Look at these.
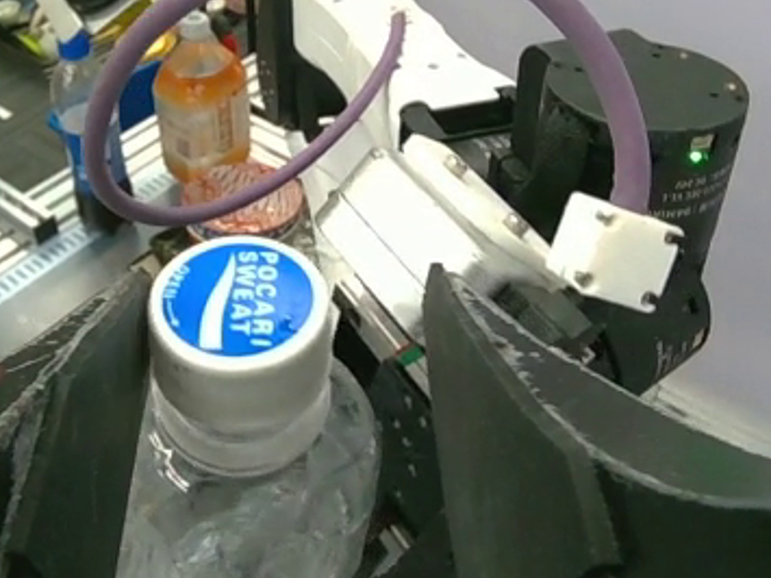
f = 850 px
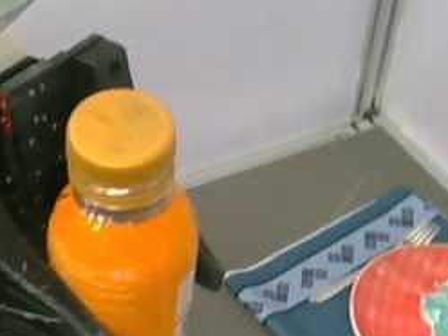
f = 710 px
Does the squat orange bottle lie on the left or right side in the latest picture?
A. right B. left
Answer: B
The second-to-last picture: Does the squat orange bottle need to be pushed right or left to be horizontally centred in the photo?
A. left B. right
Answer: B
